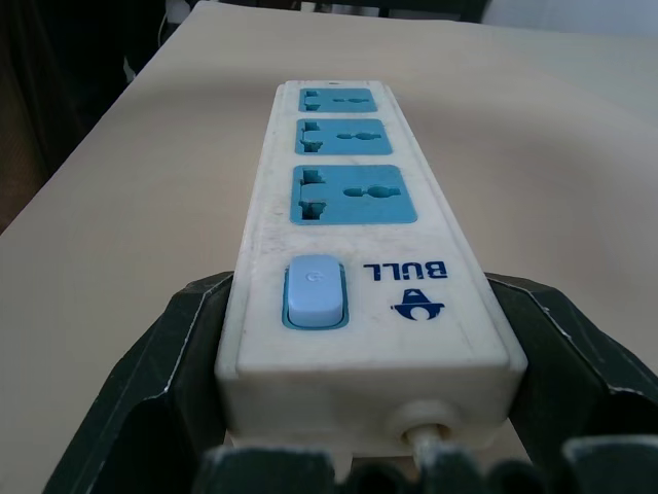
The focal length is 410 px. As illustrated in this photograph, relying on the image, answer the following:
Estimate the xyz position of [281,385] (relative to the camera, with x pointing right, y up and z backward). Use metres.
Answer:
(-0.007, -0.024, -0.069)

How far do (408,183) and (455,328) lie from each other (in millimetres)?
57

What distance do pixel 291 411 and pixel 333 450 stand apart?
0.01m

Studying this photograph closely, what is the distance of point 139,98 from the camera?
293 millimetres

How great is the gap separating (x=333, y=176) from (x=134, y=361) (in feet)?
0.26

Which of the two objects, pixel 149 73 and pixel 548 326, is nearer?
pixel 548 326

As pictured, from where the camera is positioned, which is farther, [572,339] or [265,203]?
[265,203]

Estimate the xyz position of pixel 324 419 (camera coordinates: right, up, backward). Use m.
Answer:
(0.000, -0.032, -0.074)

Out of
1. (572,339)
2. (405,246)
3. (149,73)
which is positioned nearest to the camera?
(572,339)

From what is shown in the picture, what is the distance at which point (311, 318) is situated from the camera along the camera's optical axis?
7.4 centimetres

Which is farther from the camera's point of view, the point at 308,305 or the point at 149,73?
the point at 149,73

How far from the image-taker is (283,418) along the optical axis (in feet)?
0.24

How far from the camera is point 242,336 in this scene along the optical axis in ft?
0.24

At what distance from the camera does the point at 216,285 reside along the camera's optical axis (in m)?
0.08

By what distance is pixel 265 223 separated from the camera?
101 mm

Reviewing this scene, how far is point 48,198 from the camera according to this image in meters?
0.18

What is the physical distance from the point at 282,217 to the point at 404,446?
5.9cm

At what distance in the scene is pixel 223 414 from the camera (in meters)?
0.07

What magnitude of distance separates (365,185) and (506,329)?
0.195 ft

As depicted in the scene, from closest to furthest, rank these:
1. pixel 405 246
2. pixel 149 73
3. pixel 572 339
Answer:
pixel 572 339 → pixel 405 246 → pixel 149 73

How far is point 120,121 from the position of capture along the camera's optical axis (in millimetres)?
258

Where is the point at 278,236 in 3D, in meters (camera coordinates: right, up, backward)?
(-0.011, 0.002, -0.097)
